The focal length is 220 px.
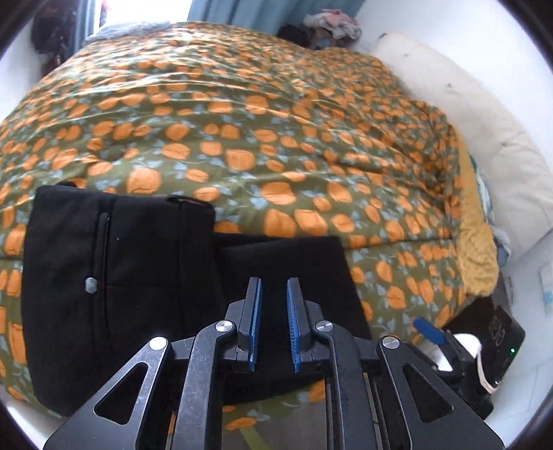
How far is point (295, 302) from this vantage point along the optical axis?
0.308 feet

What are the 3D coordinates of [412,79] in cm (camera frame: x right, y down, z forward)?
(80.5, -86.3, 87.7)

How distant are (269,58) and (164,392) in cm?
105.3

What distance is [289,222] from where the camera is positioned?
11.40 inches

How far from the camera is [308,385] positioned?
18.2 centimetres

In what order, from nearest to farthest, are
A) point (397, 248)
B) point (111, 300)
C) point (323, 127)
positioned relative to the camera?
point (111, 300), point (397, 248), point (323, 127)

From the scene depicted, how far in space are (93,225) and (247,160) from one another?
0.248 m

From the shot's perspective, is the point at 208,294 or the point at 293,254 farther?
the point at 293,254

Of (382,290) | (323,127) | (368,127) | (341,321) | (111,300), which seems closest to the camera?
(111,300)

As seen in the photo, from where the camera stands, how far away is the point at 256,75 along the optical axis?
1.936 feet

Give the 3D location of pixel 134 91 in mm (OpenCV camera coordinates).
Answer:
(-290, -276, 312)

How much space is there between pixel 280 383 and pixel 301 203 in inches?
9.64

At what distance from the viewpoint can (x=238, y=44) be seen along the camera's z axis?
2.450 ft

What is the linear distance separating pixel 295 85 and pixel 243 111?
0.379 metres

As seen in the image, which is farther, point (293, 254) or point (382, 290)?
point (382, 290)

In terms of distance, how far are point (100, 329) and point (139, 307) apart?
4.3 centimetres

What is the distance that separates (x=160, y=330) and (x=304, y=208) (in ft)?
0.815

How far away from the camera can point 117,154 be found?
26.0 centimetres

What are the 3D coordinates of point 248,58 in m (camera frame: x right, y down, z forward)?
(-0.106, -0.640, 0.653)

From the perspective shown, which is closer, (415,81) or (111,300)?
(111,300)

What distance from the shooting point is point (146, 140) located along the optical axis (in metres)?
0.287

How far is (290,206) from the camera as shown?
31.0cm

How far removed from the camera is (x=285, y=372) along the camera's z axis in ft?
0.548
